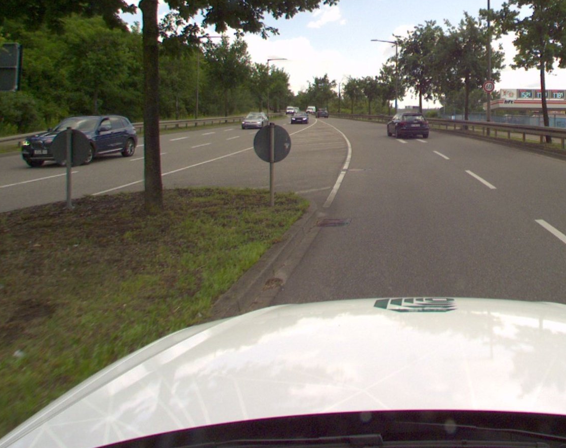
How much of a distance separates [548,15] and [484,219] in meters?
13.0

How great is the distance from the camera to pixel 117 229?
23.9ft

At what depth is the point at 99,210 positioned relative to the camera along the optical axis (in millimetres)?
8714

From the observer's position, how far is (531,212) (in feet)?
23.1

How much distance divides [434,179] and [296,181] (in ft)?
10.9

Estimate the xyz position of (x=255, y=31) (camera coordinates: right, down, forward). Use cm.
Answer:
(-44, -293, 763)

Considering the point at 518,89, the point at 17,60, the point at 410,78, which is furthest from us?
the point at 518,89

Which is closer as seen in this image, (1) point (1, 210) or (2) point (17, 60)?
(1) point (1, 210)

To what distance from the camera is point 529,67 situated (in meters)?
18.1

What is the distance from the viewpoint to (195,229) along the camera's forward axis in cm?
700

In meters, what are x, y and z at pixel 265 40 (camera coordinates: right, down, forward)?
(-0.28, -2.76, 7.54)

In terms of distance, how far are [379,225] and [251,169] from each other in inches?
341

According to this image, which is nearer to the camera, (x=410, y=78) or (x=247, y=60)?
(x=410, y=78)

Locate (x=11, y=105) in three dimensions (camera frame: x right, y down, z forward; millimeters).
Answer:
(-15574, -7233, 33267)

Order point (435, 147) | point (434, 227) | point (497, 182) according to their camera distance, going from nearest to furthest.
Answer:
1. point (434, 227)
2. point (497, 182)
3. point (435, 147)

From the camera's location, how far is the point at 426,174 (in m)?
12.0

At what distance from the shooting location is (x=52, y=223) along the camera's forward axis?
8048 millimetres

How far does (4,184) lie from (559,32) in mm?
18486

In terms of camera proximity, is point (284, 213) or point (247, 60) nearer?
point (284, 213)

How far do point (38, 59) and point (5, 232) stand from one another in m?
39.3

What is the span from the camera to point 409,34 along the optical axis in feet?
129

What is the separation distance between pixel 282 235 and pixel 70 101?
39.8 m

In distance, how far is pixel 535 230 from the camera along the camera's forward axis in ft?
20.2
